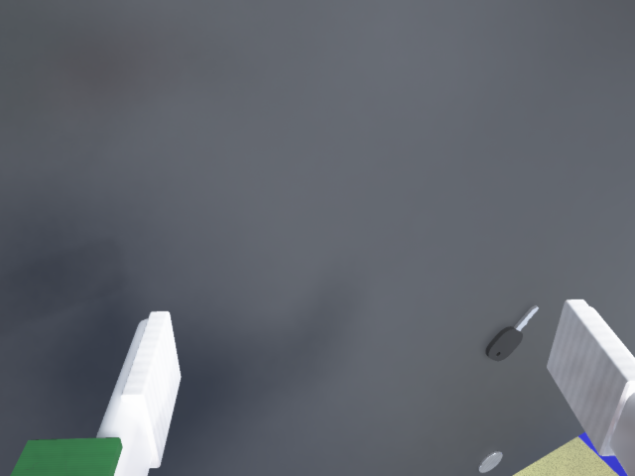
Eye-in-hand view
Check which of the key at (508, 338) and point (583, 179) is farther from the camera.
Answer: Probably the key at (508, 338).
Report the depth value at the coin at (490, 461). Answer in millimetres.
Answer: Looks like 480 mm.
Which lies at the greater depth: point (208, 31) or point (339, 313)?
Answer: My answer is point (339, 313).
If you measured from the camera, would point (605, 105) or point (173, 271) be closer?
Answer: The nearer one is point (173, 271).
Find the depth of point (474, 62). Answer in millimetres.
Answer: I'd say 243 mm.
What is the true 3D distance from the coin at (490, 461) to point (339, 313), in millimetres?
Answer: Somewhere around 284 mm.
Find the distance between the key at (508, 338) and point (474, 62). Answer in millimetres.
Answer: Around 211 mm.
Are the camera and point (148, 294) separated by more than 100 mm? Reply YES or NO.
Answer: YES
